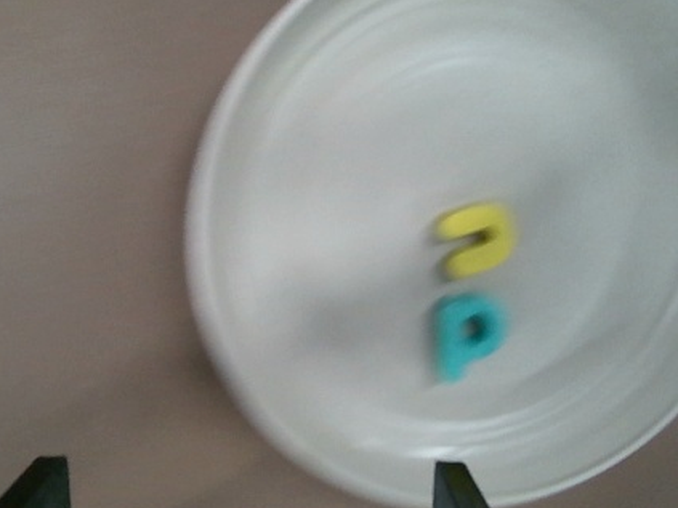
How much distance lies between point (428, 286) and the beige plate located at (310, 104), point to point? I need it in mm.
78 mm.
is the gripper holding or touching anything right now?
no, nothing
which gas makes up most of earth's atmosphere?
nitrogen
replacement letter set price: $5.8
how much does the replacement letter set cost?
$5.8
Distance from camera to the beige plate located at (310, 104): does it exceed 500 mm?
Nope.
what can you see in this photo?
a white plate with a yellow curved piece and a teal letter p on it, on a brownish surface, plus two dark gripper tips at the bottom edge.
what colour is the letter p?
light blue / teal
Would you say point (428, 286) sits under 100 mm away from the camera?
Nope.
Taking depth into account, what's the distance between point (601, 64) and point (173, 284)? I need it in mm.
169 mm.
